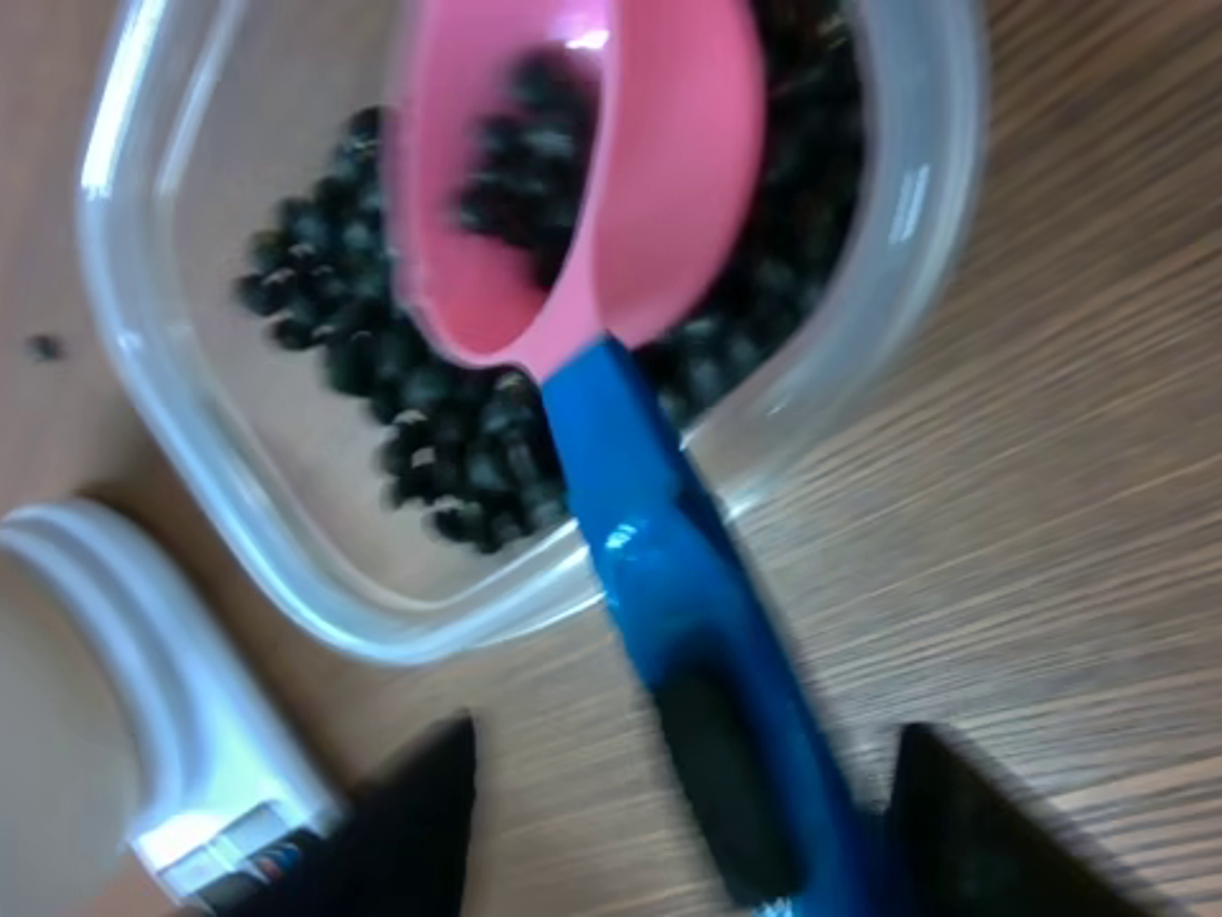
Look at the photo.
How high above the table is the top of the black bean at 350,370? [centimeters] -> 4.5
